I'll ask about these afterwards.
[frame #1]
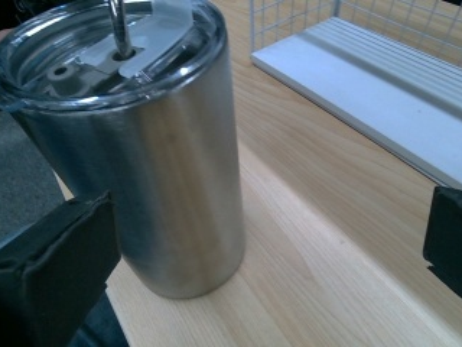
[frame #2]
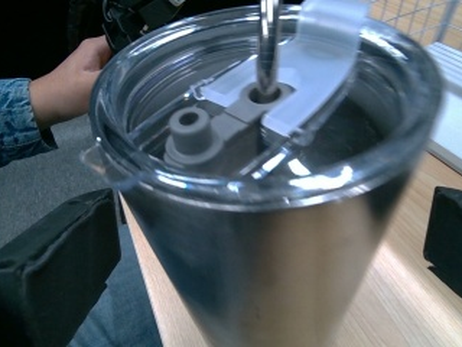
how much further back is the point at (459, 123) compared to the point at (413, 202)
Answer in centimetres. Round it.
4 centimeters.
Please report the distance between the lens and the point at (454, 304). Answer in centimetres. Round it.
19 centimeters.
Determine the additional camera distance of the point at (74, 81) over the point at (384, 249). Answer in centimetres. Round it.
8 centimeters.
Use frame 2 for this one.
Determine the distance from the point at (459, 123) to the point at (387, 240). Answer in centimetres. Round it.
15 centimeters.
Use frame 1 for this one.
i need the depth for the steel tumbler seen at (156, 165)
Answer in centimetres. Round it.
12 centimeters.
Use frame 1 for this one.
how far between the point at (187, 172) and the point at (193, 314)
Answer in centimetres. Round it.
12 centimeters.
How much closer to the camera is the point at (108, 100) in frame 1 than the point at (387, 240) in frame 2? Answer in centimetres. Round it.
12 centimeters.
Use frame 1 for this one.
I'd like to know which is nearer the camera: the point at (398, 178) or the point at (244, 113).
The point at (398, 178).
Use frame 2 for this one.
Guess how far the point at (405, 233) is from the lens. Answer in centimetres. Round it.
22 centimeters.
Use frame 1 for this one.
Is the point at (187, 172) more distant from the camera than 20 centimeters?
No.
